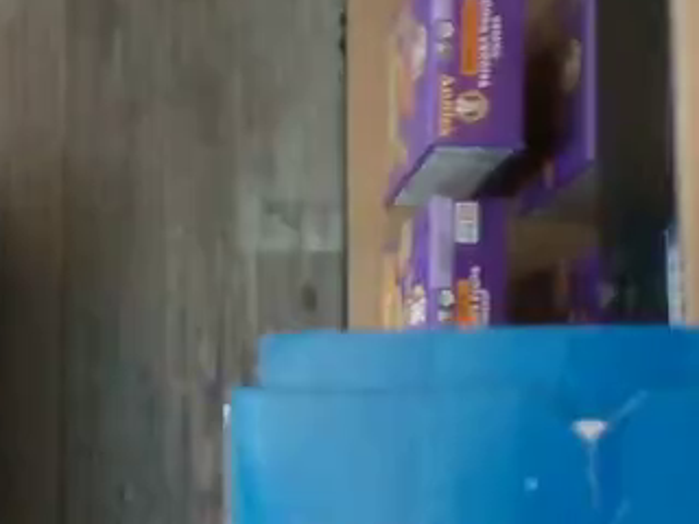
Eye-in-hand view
Of pixel (691, 151) and pixel (551, 88), the more remote from the camera is pixel (551, 88).
The camera depth at pixel (108, 199) is 1052 mm.
Measured in 3D, the distance from pixel (108, 199) to pixel (691, 151) is 762 mm.
Pixel (134, 193) and pixel (230, 359) are 156 mm apart.
The depth of pixel (204, 38) is 1085 mm.
In this image, the depth of pixel (230, 359) is roughly 1045 mm.
Judging by eye, pixel (134, 193) is 1056 mm from the camera.
